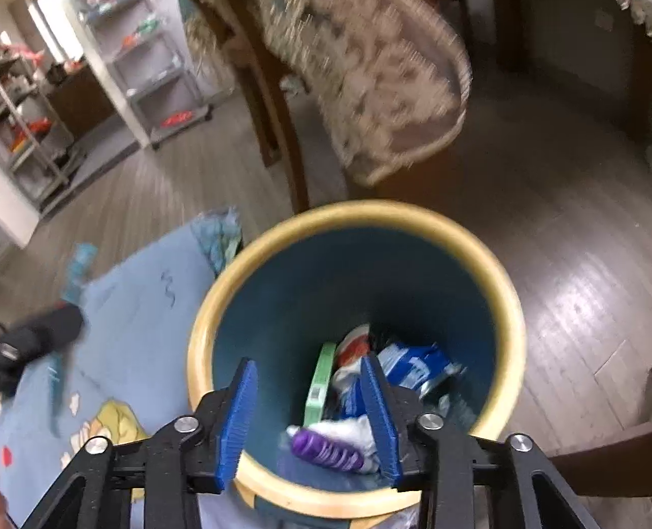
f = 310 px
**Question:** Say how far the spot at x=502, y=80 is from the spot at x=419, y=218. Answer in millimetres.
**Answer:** 1224 millimetres

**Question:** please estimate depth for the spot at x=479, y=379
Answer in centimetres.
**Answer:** 22.4 centimetres

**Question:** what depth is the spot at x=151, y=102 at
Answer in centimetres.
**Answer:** 126.0 centimetres

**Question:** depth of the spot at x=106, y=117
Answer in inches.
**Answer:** 97.1 inches

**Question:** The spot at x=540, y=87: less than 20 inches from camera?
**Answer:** no

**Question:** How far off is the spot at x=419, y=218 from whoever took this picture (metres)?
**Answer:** 0.264 metres

